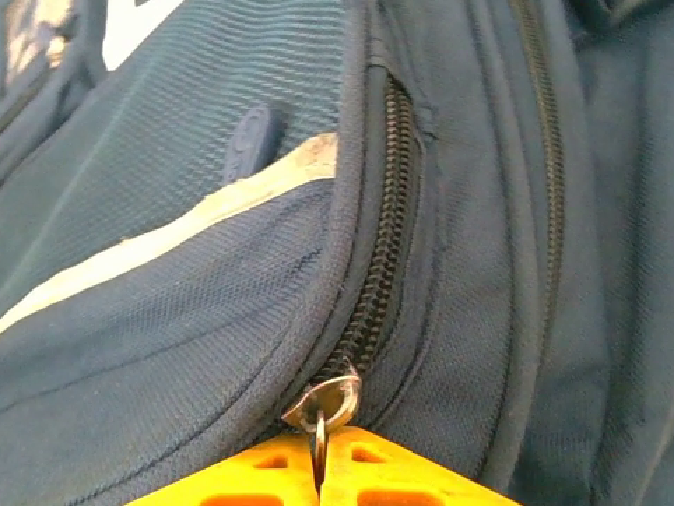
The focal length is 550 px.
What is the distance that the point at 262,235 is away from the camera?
0.10 m

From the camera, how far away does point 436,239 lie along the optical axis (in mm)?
112

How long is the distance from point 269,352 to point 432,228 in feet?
0.14

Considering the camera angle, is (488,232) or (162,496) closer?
(162,496)

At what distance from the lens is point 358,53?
4.01 inches

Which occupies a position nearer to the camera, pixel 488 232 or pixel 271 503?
pixel 271 503

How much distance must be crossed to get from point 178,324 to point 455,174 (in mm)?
65

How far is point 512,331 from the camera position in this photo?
0.11m

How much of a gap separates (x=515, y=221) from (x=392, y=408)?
0.05 m

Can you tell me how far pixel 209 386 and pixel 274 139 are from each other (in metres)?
0.05

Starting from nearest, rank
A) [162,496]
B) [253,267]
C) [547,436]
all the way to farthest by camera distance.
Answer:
[162,496] < [253,267] < [547,436]

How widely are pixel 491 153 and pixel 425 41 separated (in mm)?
30

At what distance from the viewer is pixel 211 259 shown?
10.4cm

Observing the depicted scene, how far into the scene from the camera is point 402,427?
0.10 meters

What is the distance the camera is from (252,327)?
95mm

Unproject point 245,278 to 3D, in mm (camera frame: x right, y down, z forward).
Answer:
(-17, 5, 99)

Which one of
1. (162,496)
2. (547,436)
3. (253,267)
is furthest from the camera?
(547,436)

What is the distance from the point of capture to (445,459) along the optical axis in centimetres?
10.6

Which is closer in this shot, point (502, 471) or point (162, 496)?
point (162, 496)

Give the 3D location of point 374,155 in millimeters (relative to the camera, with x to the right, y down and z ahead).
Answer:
(6, -17, 97)

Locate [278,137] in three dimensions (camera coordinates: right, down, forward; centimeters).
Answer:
(-1.2, -2.3, 11.2)

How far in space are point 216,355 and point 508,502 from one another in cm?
5.3

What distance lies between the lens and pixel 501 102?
123 mm
